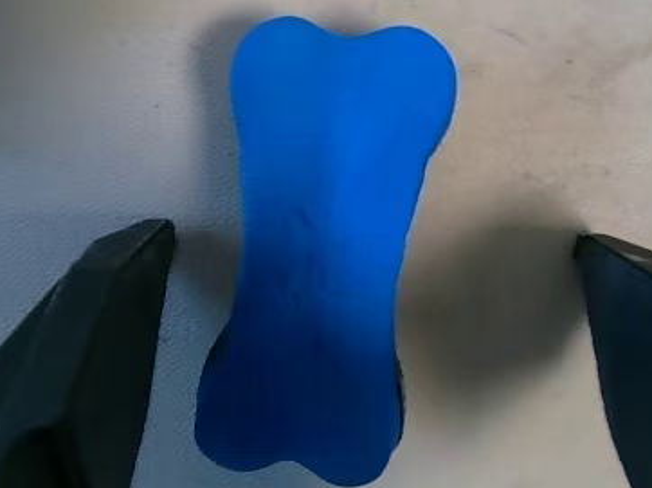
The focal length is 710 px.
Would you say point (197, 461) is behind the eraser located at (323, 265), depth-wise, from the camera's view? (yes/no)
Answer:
yes
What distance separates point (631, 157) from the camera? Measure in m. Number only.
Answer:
0.125
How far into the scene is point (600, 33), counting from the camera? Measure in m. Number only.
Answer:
0.122
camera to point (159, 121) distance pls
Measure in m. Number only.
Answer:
0.125
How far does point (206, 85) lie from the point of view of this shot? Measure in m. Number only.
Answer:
0.123
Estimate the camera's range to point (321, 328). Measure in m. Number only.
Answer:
0.115
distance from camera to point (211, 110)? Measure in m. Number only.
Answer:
0.124
